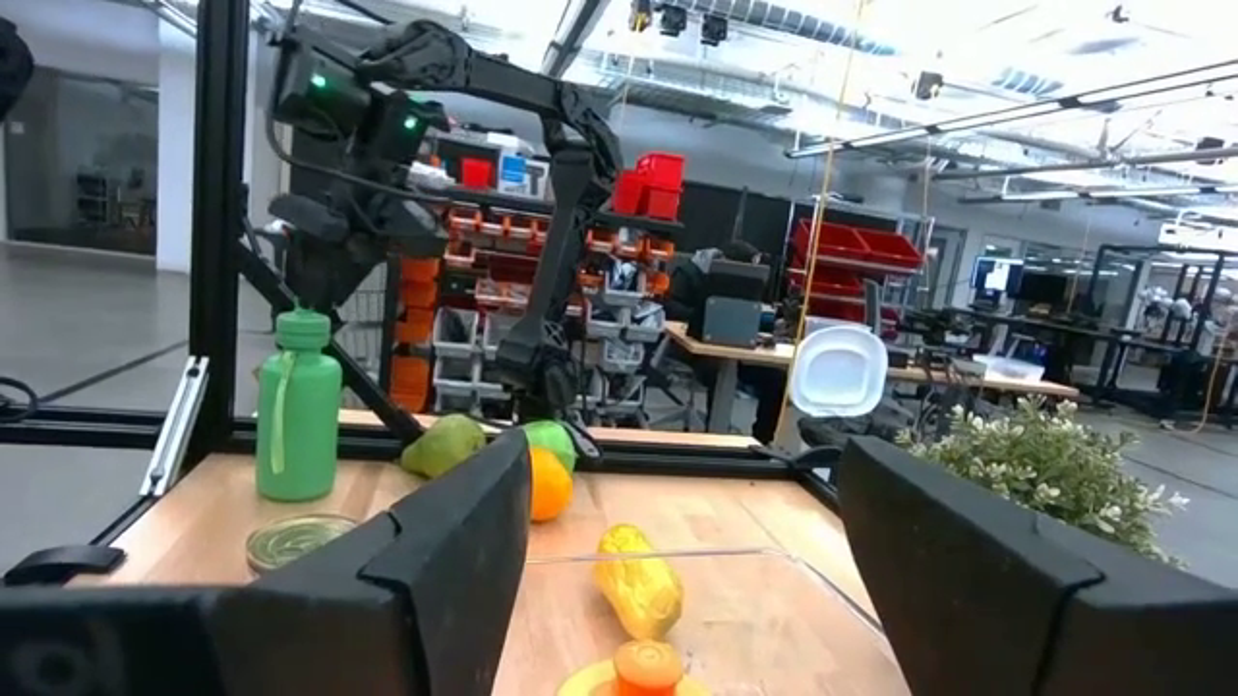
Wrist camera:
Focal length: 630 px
With the yellow mango as reference, answer right or left: where is the green bottle in the image? Left
Going by the photo, to move the green bottle to where the round orange fruit at (552, 480) is, would you go right or left? Right
Picture-wise, does getting the yellow mango to the green bottle require moving it down or up? Up
